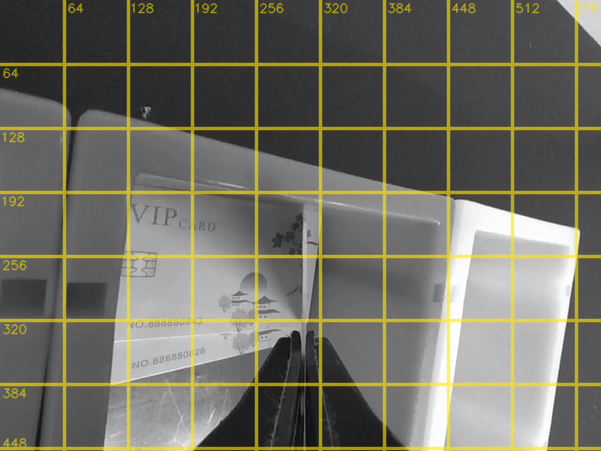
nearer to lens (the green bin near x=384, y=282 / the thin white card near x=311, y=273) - The green bin
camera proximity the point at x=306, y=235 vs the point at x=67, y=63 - The point at x=67, y=63
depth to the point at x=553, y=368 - 20.2 cm
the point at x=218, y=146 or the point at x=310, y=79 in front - The point at x=218, y=146
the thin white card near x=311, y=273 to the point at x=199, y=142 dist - 10.4 cm
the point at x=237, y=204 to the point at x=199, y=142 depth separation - 6.7 cm
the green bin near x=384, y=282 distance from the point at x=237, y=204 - 6.6 cm
